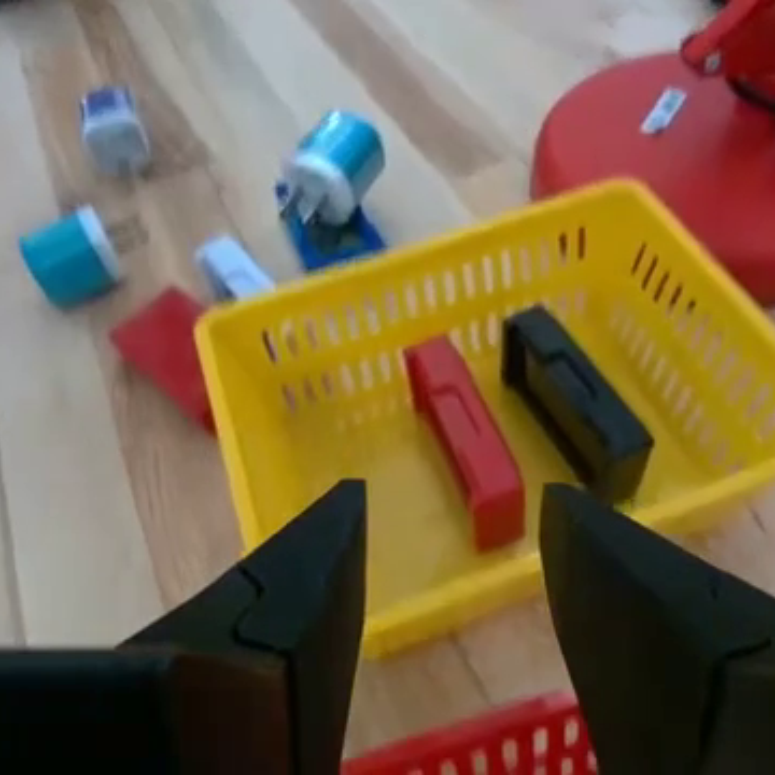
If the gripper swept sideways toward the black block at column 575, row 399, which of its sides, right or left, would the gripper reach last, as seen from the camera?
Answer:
right
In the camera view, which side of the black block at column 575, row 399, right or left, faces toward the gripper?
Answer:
left
